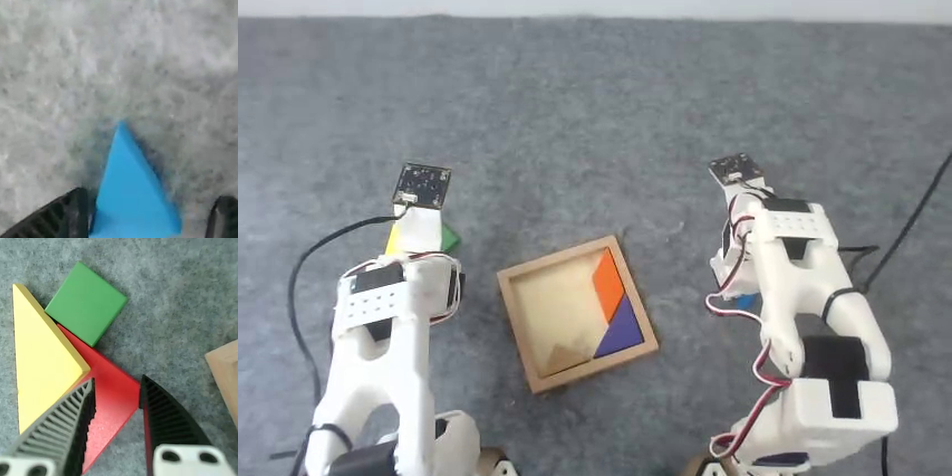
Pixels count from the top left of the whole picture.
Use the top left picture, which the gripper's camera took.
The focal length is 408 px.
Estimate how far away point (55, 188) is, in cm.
11.7
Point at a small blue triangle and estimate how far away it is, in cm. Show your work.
Location: (131, 203)
Endpoints: (98, 194), (180, 217)
Apparent size = √((180 − 98)² + (217 − 194)²) = 85 px
True size ≈ 2.5 cm
Depth = focal length × true size / apparent size = 408 × 2.5 / 85 = 12.0 cm
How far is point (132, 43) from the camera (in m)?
0.10
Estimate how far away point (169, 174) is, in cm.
11.5
